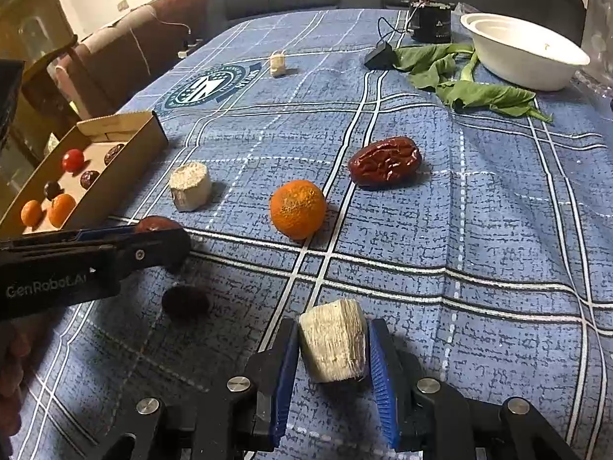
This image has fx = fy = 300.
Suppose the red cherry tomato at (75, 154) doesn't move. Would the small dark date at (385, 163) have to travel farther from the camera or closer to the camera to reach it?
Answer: farther
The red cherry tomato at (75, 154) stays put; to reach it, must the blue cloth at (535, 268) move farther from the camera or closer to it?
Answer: farther
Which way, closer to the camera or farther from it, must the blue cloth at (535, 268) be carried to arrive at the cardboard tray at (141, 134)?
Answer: farther
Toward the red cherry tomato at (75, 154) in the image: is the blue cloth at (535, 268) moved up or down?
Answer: up
